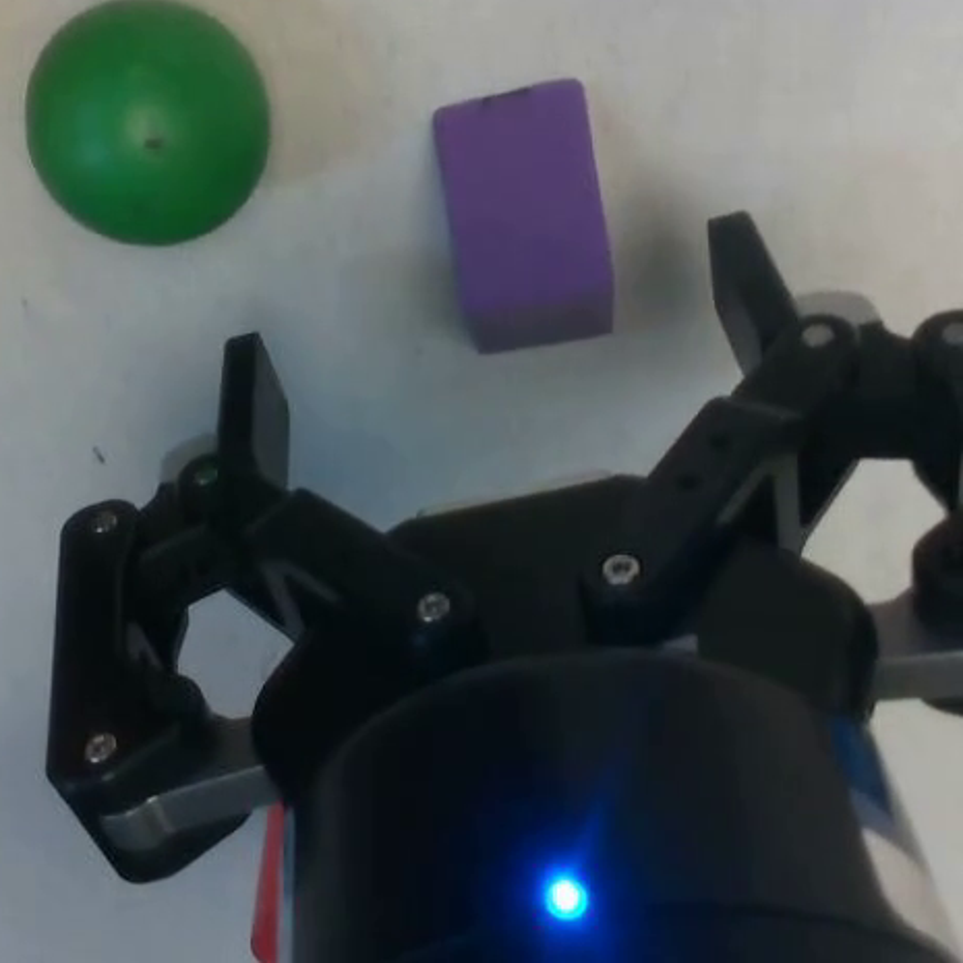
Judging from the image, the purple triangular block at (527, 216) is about 52 mm long.
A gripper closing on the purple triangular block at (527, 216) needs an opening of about 28 mm.
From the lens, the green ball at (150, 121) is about 215 mm away.
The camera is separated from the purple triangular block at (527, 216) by 237 mm.
